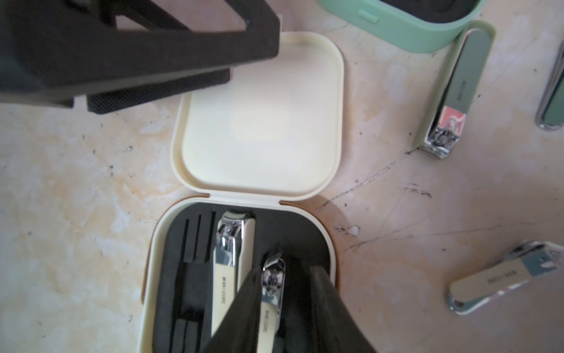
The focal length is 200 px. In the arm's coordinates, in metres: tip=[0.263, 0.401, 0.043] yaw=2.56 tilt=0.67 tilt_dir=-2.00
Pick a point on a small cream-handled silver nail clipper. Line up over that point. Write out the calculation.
Small cream-handled silver nail clipper: at (271, 305)
Where the gripper would land: (285, 279)
Gap right in the image ≈ -0.008 m
Gap up in the image ≈ -0.012 m
Image right, in the arm's axes = (cos(yaw), sin(yaw)) = (cos(2.56), sin(2.56)) = (-0.836, 0.549)
Image up, in the arm's axes = (-sin(yaw), cos(yaw)) = (-0.549, -0.836)
Move = gap right · image right + gap up · image up = -0.008 · (-0.836, 0.549) + (-0.012) · (-0.549, -0.836) = (0.013, 0.006) m
Target = tip + move = (0.263, 0.401) + (0.013, 0.006) = (0.276, 0.407) m
Distance to move = √(0.013² + 0.006²) = 0.014 m
Already lined up (within 0.02 m)? 0.014 < 0.02, so yes
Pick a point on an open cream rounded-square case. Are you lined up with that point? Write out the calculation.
Open cream rounded-square case: at (156, 254)
Where the gripper would land: (285, 279)
Gap right in the image ≈ -0.077 m
Gap up in the image ≈ 0.010 m
Image right, in the arm's axes = (cos(yaw), sin(yaw)) = (cos(2.56), sin(2.56)) = (-0.836, 0.549)
Image up, in the arm's axes = (-sin(yaw), cos(yaw)) = (-0.549, -0.836)
Move = gap right · image right + gap up · image up = -0.077 · (-0.836, 0.549) + 0.010 · (-0.549, -0.836) = (0.059, -0.051) m
Target = tip + move = (0.263, 0.401) + (0.059, -0.051) = (0.322, 0.350) m
Distance to move = √(0.059² + (-0.051)²) = 0.078 m
Lined up (within 0.02 m)? 0.078 ≥ 0.02, so no
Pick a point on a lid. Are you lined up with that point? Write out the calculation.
Lid: at (259, 122)
Where the gripper would land: (285, 279)
Gap right in the image ≈ -0.020 m
Gap up in the image ≈ 0.090 m
Image right, in the arm's axes = (cos(yaw), sin(yaw)) = (cos(2.56), sin(2.56)) = (-0.836, 0.549)
Image up, in the arm's axes = (-sin(yaw), cos(yaw)) = (-0.549, -0.836)
Move = gap right · image right + gap up · image up = -0.020 · (-0.836, 0.549) + 0.090 · (-0.549, -0.836) = (-0.033, -0.086) m
Target = tip + move = (0.263, 0.401) + (-0.033, -0.086) = (0.230, 0.315) m
Distance to move = √((-0.033)² + (-0.086)²) = 0.092 m
Lined up (within 0.02 m)? 0.092 ≥ 0.02, so no
